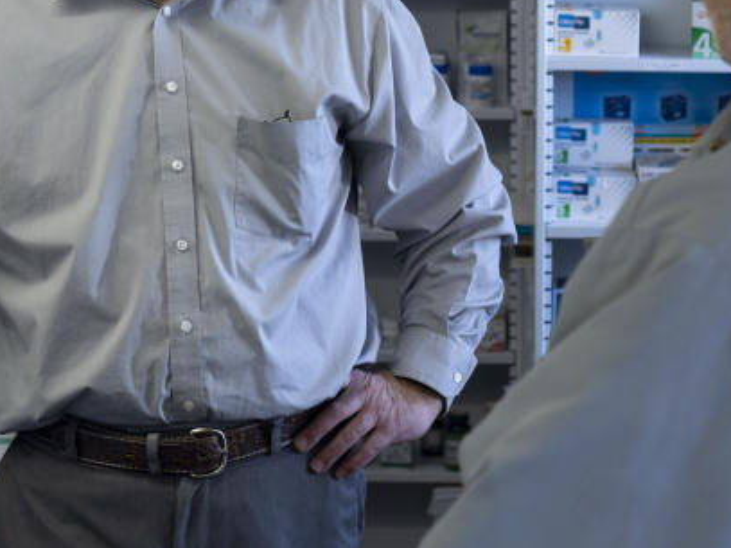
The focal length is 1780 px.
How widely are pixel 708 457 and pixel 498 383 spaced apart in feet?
13.9

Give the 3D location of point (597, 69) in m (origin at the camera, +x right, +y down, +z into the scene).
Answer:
(0.52, -0.46, 3.98)

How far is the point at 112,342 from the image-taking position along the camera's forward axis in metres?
2.18

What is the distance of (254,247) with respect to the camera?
2262mm

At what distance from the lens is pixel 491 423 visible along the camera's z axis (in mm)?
1166

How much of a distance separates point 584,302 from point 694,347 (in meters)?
0.09

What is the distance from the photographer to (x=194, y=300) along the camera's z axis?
222 centimetres

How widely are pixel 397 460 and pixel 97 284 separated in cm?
292

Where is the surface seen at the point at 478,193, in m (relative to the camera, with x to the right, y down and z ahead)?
(0.16, -0.11, 2.51)

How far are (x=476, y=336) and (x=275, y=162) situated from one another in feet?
1.54

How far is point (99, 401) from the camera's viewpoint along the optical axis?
2.20 m

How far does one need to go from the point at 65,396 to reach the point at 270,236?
33 centimetres

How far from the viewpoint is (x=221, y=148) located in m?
2.25

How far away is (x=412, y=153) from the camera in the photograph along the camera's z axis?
2.45 meters

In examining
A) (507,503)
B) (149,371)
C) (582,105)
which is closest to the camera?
(507,503)

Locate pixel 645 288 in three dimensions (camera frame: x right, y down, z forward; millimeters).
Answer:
(168, 8, 1077)

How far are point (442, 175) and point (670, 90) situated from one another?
70.2 inches

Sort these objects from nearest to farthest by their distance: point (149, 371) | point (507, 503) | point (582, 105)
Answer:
point (507, 503) < point (149, 371) < point (582, 105)

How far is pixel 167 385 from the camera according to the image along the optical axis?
2.21 m

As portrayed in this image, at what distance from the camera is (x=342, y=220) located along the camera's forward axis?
7.83ft

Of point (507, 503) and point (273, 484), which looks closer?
point (507, 503)

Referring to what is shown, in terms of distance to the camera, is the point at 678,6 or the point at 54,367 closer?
the point at 54,367

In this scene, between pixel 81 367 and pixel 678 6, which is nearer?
pixel 81 367
